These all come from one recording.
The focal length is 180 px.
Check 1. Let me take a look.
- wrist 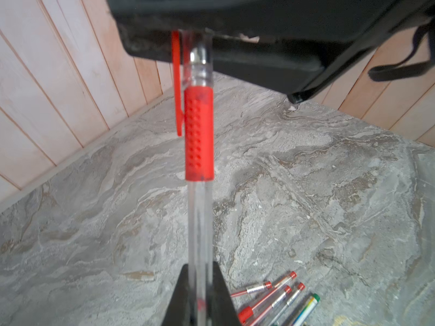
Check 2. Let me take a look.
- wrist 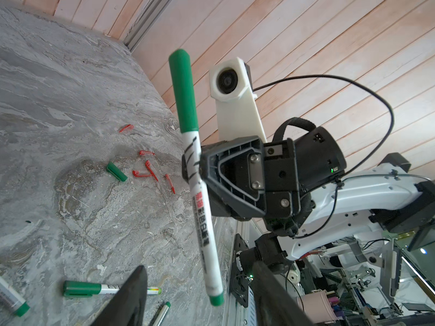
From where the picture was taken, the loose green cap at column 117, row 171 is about 31.4cm away.
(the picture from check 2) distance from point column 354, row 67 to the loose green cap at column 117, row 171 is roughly 72.5cm
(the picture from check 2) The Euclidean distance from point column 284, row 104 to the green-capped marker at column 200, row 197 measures 63.7cm.
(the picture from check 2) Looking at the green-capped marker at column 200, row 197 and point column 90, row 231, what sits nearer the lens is the green-capped marker at column 200, row 197.
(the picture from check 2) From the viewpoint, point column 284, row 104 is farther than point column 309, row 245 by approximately 22.4cm.
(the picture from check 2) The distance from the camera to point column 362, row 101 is 64.0cm.
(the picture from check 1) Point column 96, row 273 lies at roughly 25.9cm from the camera.
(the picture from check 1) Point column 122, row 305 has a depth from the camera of 24.1cm.
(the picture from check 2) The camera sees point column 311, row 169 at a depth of 22.5cm.
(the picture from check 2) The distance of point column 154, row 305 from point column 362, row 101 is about 77.6cm.
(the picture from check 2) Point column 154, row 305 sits 26.7cm from the camera.
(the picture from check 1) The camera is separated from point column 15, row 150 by 31.4cm.
